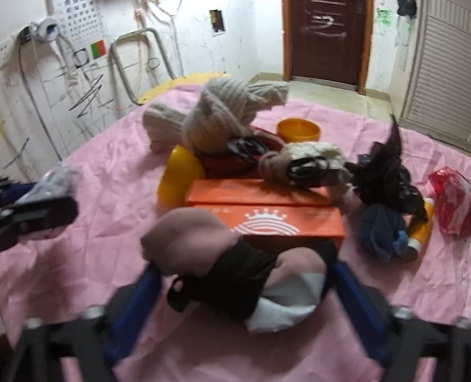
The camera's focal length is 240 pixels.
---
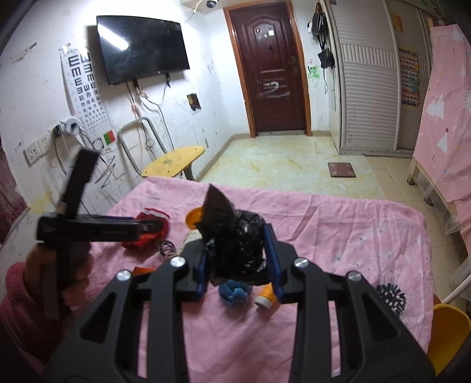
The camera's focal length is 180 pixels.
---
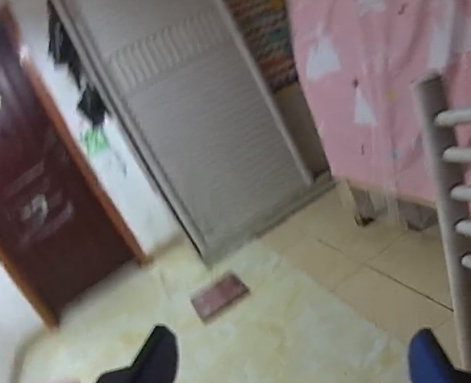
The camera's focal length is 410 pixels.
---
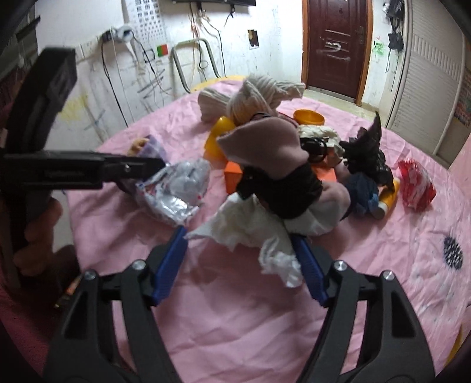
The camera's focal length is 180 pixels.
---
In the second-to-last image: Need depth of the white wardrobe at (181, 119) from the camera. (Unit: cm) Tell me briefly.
Around 203.6 cm.
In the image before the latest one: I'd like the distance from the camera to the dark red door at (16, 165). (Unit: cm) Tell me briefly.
Somewhere near 240.5 cm.
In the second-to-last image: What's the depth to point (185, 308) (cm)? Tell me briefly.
I'd estimate 194.3 cm.
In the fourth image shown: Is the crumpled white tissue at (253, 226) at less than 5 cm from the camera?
No.
